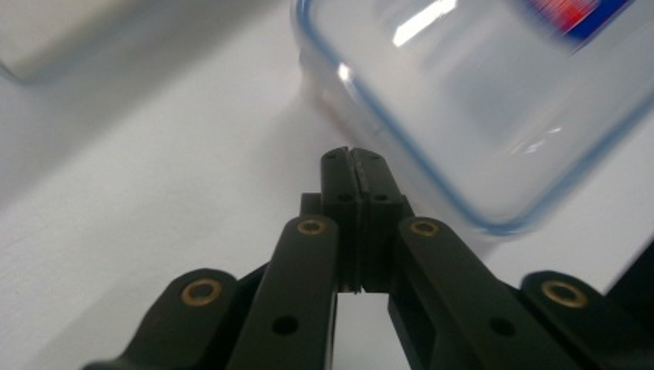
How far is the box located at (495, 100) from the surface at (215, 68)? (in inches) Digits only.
6.3
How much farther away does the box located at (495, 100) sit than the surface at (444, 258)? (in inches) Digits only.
4.9
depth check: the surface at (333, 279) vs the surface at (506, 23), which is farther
surface at (506, 23)
